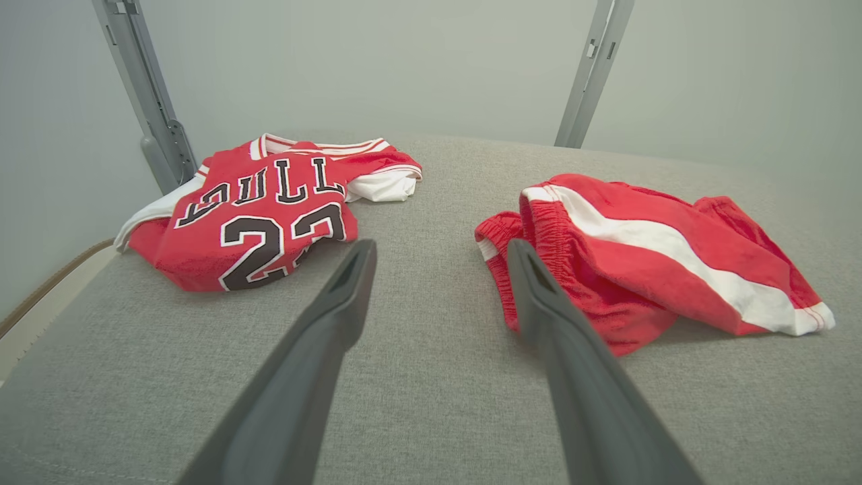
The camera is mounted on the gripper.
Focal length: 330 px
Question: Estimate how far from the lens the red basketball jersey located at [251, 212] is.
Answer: The red basketball jersey located at [251, 212] sits about 0.24 meters away.

